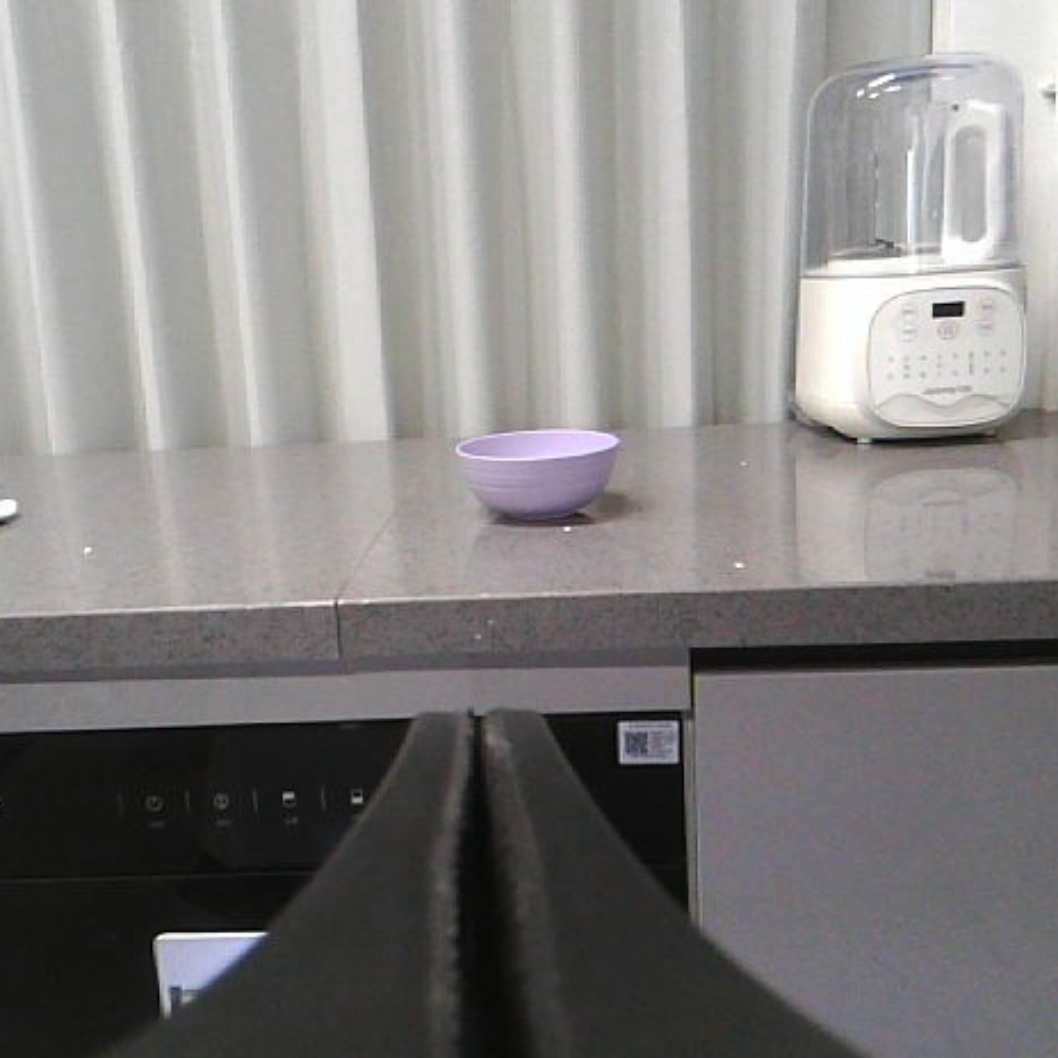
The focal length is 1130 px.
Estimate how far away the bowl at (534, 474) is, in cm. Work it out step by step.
Physical size ≈ 11.5 cm
Opposite edges: (464, 474), (609, 474)
Size in pixels = 609 - 464 = 145 px
Depth = focal length * physical size / size in pixels = 1130 * 11.5 / 145 = 89.6 cm
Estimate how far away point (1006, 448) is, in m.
1.083
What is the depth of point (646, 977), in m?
0.072
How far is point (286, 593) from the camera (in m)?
0.774
